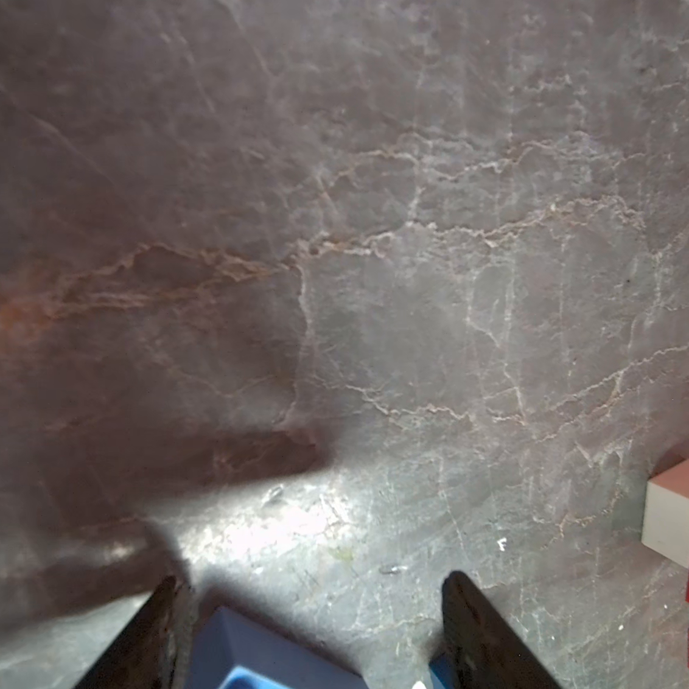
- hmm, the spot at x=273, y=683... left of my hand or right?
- left
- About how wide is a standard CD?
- A standard CD is about 12 centimetres across.
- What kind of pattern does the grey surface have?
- It has a stone-like pattern with pale, crack-like veins running across it.
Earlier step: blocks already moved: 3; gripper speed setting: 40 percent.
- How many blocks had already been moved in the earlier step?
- 3 blocks had already been moved.
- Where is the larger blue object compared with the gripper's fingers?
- It is at the bottom of the view, between the two dark fingers and next to the left one.
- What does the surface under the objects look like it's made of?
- It looks like polished stone, or something finished to resemble it.
